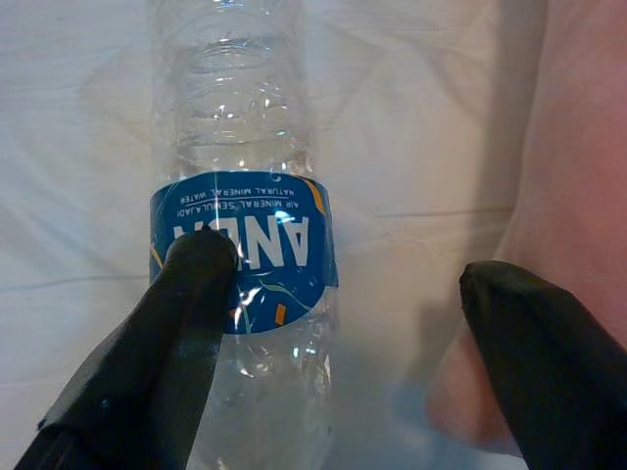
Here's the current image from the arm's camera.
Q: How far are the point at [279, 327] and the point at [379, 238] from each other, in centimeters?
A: approx 6.2 cm
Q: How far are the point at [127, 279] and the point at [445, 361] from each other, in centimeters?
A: approx 10.9 cm
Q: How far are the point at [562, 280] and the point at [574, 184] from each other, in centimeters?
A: approx 2.3 cm
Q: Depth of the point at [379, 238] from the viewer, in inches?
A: About 5.9 in from the camera.
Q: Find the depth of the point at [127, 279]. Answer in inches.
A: About 5.6 in.
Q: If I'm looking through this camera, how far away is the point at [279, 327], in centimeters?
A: I'd say 10.2 cm.
